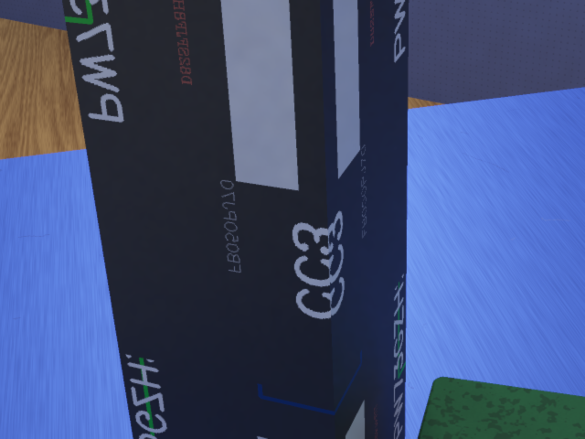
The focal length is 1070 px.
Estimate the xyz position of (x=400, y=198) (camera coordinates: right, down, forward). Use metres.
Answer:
(0.033, -0.007, 0.326)

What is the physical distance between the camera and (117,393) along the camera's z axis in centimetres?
41.4

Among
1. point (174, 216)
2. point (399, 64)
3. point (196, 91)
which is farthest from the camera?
point (399, 64)

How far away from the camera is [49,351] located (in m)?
0.440

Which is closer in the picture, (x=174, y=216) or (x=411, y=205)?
(x=174, y=216)

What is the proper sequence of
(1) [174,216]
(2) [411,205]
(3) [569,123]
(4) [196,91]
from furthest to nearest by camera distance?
(3) [569,123]
(2) [411,205]
(1) [174,216]
(4) [196,91]

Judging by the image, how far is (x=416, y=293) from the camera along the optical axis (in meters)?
0.464

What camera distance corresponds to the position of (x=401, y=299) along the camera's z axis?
34.7cm

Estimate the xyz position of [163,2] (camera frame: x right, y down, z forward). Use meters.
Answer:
(-0.030, -0.051, 0.250)

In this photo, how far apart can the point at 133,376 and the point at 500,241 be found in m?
0.233

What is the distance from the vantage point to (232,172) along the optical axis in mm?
267

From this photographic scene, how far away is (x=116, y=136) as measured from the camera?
0.275m

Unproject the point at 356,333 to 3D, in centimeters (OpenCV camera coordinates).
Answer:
(1.8, 3.2, 30.2)

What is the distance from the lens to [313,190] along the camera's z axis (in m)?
0.260

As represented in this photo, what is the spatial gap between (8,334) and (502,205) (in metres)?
0.242

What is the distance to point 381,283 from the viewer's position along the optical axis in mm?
320

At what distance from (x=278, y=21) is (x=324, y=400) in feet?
0.356

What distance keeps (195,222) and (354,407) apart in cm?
7.7

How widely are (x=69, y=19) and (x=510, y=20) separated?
2.295m

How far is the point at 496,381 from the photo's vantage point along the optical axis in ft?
1.344

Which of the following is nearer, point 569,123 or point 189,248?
point 189,248

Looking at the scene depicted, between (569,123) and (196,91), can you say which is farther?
(569,123)

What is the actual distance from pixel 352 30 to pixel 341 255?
0.059 m
